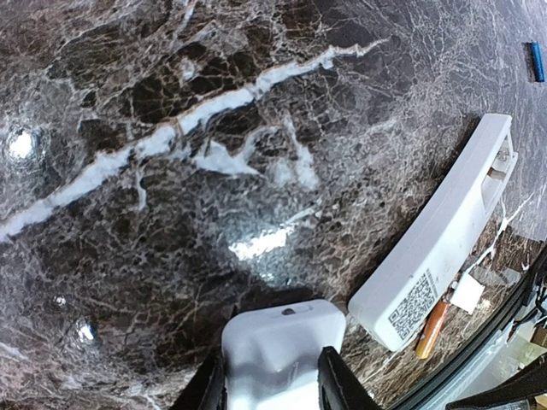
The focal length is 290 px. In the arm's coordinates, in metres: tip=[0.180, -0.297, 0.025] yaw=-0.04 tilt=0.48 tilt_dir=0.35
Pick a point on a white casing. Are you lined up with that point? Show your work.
White casing: at (403, 289)
Going straight down, the gripper lands at: (273, 361)
Gap right in the picture ≈ 0.057 m
Gap up in the picture ≈ 0.015 m
Picture right, in the arm's axes = (cos(yaw), sin(yaw)) = (cos(-0.04), sin(-0.04)) = (0.999, -0.040)
Picture up, in the arm's axes = (-sin(yaw), cos(yaw)) = (0.040, 0.999)
Move = gap right × picture right + gap up × picture up = 0.057 × (0.999, -0.040) + 0.015 × (0.040, 0.999) = (0.058, 0.013) m
Target = tip + move = (0.180, -0.297) + (0.058, 0.013) = (0.238, -0.284) m
Distance to move = √(0.058² + 0.013²) = 0.059 m
Lined up (within 0.02 m)? 0.059 ≥ 0.02, so no
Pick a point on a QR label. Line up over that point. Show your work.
QR label: at (420, 301)
Going straight down, the gripper lands at: (273, 361)
Gap right in the picture ≈ 0.072 m
Gap up in the picture ≈ 0.005 m
Picture right, in the arm's axes = (cos(yaw), sin(yaw)) = (cos(-0.04), sin(-0.04)) = (0.999, -0.040)
Picture up, in the arm's axes = (-sin(yaw), cos(yaw)) = (0.040, 0.999)
Move = gap right × picture right + gap up × picture up = 0.072 × (0.999, -0.040) + 0.005 × (0.040, 0.999) = (0.072, 0.002) m
Target = tip + move = (0.180, -0.297) + (0.072, 0.002) = (0.252, -0.295) m
Distance to move = √(0.072² + 0.002²) = 0.072 m
Lined up before moving (within 0.02 m)? 0.072 ≥ 0.02, so no
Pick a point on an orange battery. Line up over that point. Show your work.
Orange battery: at (438, 316)
Going straight down, the gripper lands at: (273, 361)
Gap right in the picture ≈ 0.120 m
Gap up in the picture ≈ -0.032 m (measured in the arm's xy plane; from this camera angle, the point appears above the landing spot)
Picture right, in the arm's axes = (cos(yaw), sin(yaw)) = (cos(-0.04), sin(-0.04)) = (0.999, -0.040)
Picture up, in the arm's axes = (-sin(yaw), cos(yaw)) = (0.040, 0.999)
Move = gap right × picture right + gap up × picture up = 0.120 × (0.999, -0.040) + (-0.032) × (0.040, 0.999) = (0.119, -0.037) m
Target = tip + move = (0.180, -0.297) + (0.119, -0.037) = (0.299, -0.334) m
Distance to move = √(0.119² + (-0.037)²) = 0.125 m
Lined up before moving (within 0.02 m)? 0.125 ≥ 0.02, so no
